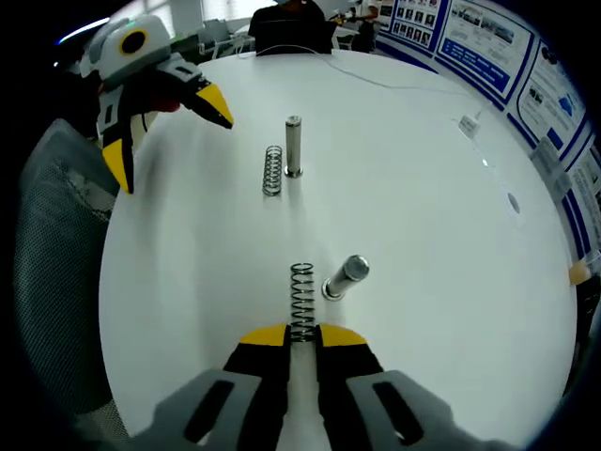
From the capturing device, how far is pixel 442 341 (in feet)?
0.372

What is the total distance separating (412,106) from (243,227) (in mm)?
359

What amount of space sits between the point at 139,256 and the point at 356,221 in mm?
199

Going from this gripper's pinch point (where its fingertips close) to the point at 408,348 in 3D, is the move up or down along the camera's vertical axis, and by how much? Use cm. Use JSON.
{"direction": "down", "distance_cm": 2.4}

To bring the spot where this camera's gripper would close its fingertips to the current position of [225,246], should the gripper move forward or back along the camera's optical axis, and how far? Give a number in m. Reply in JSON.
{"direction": "forward", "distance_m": 0.019}

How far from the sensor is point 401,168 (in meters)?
0.189

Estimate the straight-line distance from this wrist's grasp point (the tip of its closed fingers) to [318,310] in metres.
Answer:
0.011

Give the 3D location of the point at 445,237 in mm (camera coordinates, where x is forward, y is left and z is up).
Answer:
(155, -136, -5)

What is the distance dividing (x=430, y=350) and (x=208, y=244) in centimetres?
19.8

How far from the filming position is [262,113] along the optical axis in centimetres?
22.7

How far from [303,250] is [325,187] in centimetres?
6.2

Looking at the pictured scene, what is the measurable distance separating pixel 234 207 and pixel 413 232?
15.7 centimetres

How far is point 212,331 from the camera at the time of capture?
11.6cm

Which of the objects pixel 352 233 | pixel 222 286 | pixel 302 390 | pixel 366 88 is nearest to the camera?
pixel 302 390

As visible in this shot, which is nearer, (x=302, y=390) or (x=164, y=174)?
(x=302, y=390)

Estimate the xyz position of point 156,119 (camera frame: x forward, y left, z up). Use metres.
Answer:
(0.240, 0.268, 0.204)

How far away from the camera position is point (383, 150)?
0.658ft

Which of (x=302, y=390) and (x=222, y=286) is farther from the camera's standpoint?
(x=222, y=286)

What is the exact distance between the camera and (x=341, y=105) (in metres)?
0.243

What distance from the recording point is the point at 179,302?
0.123m

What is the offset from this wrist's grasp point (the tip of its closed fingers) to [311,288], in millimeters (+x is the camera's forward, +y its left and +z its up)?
(8, -1, 22)

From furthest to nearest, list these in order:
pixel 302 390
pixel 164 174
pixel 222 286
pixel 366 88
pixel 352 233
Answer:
pixel 366 88 → pixel 164 174 → pixel 352 233 → pixel 222 286 → pixel 302 390

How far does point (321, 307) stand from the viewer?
0.420ft

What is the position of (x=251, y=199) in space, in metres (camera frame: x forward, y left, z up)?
(0.164, 0.045, 0.028)

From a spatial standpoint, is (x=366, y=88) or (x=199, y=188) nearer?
(x=199, y=188)

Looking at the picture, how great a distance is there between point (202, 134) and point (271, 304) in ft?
0.720

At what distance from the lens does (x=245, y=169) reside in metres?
0.179
